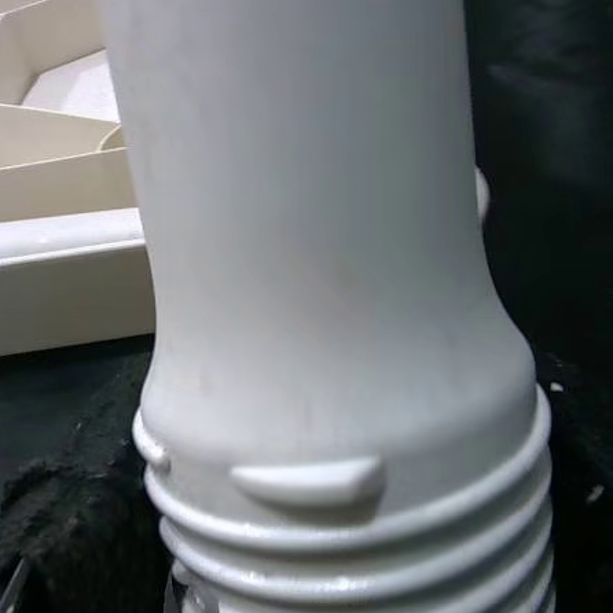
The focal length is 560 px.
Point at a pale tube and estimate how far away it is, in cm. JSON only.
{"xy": [344, 419], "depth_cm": 5.4}
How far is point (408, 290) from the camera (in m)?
0.056
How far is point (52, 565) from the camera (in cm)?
5.4
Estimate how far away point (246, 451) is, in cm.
5.6
